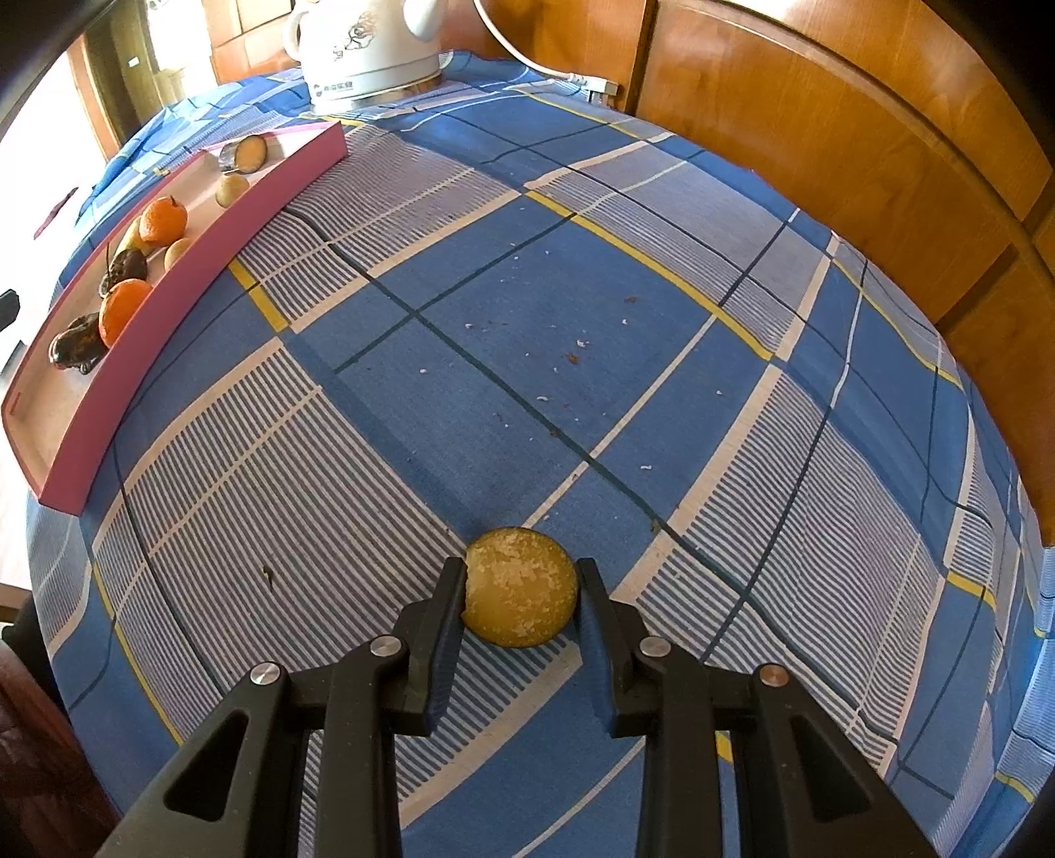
Query: The cloth at 533,308 is fixed. To meet it, should the round yellow fruit at 521,585 go farther from the camera or closer to the camera? Reply with one of those two words.
Result: farther
Query: For moving the cloth at 533,308 to the round yellow fruit at 521,585, state the direction in the image: up or down.
Result: down
Query: Is the round yellow fruit at 521,585 narrow enough to be grasped by fingers that can open only to 0.053 meters? Return a boolean.
Result: true
